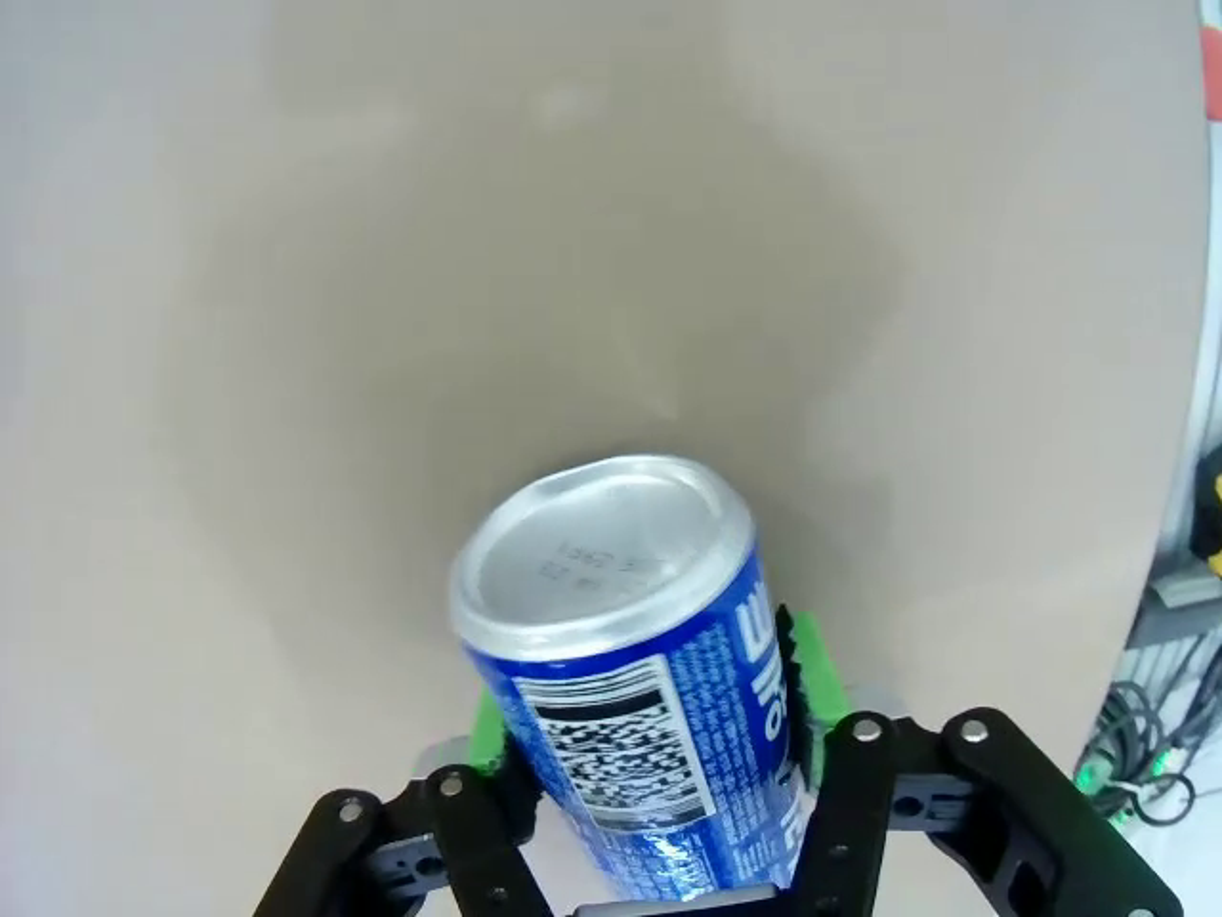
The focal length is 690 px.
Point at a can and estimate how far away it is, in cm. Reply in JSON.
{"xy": [613, 610], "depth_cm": 9.4}
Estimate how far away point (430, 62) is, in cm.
9.9
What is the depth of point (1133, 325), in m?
0.14
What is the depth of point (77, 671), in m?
0.14
